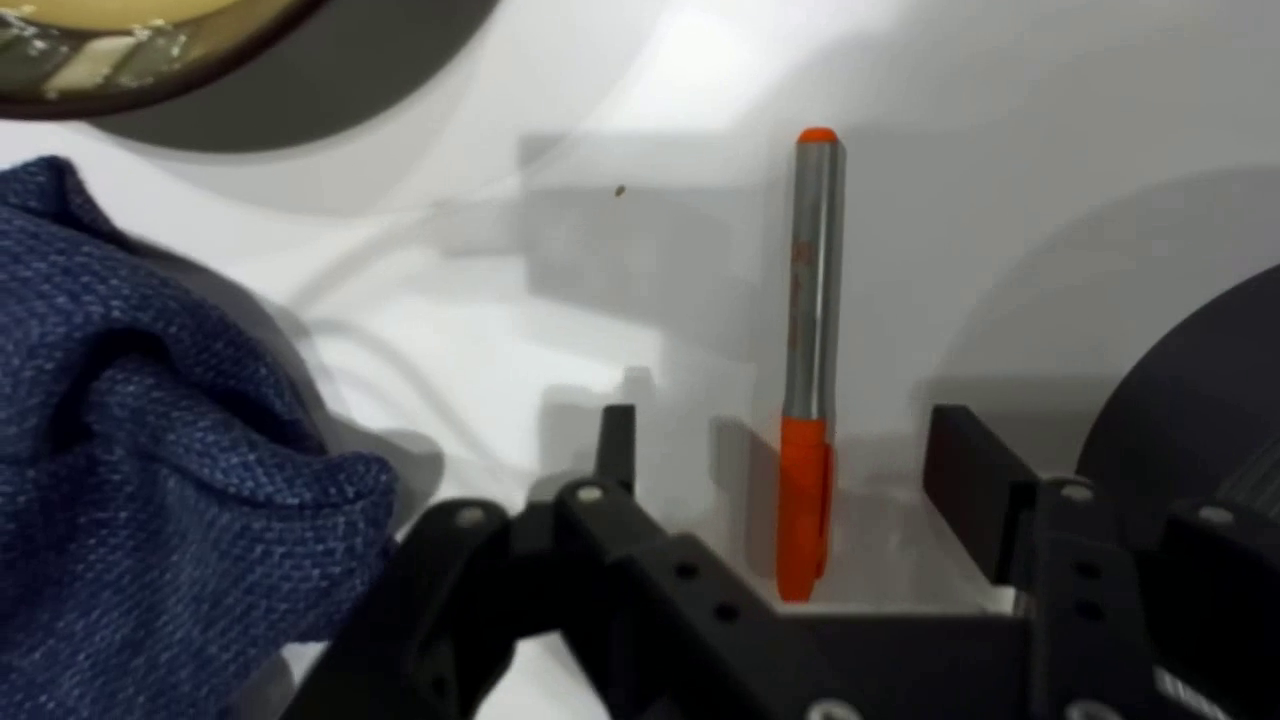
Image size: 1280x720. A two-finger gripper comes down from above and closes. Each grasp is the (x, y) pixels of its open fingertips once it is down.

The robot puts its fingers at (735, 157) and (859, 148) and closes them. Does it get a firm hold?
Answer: No

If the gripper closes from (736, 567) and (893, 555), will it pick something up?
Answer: No

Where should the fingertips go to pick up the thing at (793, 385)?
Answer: [[750, 435], [858, 430]]

